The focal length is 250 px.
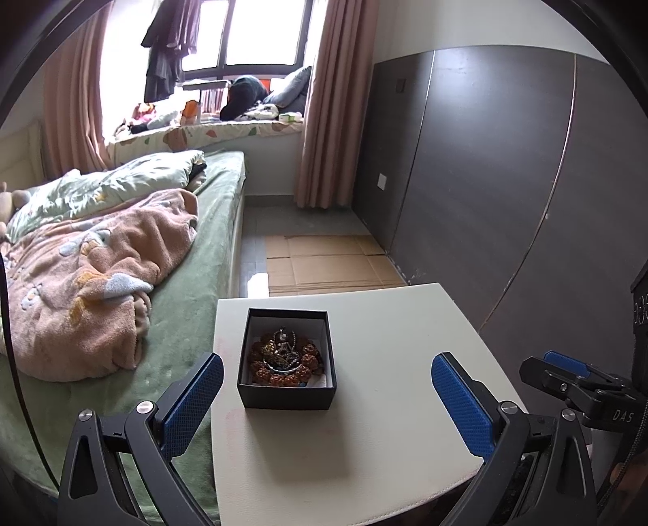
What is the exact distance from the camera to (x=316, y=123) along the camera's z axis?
132.9 centimetres

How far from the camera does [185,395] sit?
2.88 inches

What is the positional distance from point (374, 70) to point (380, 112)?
40.2 centimetres

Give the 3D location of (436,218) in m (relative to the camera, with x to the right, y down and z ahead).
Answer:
(0.467, -0.267, 0.957)

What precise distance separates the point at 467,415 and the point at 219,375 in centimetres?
10.6

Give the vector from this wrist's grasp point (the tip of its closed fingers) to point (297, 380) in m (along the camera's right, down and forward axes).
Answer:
(-0.032, 0.074, 0.126)

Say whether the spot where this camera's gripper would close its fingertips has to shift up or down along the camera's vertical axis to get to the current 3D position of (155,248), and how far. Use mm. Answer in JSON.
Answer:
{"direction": "up", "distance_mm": 101}

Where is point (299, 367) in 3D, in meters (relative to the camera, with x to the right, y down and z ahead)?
(-0.031, 0.099, 0.274)

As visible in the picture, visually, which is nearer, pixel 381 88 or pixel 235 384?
pixel 235 384

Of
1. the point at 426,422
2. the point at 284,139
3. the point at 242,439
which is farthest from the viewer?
the point at 284,139

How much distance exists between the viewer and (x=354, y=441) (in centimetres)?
24.1

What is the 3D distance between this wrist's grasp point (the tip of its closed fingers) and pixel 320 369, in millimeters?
181

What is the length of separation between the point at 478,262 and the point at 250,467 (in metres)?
0.86

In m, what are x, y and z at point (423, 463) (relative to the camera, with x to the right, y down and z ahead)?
(0.114, 0.212, 0.217)

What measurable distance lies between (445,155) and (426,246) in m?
0.42

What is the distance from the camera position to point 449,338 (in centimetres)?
37.8

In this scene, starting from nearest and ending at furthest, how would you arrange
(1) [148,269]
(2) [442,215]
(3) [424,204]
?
1. (1) [148,269]
2. (2) [442,215]
3. (3) [424,204]

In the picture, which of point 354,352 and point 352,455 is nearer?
point 352,455

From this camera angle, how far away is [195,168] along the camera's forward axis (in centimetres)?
79.2

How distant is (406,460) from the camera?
0.22 meters

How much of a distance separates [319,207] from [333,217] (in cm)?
18.0

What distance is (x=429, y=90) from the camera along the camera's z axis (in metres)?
0.81

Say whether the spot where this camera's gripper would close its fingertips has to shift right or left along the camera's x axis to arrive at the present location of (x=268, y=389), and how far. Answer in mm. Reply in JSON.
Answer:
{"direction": "left", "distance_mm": 57}

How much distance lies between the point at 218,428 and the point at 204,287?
0.847 ft

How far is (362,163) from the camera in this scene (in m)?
1.62

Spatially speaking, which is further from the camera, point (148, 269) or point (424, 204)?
point (424, 204)

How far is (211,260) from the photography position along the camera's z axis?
1.584ft
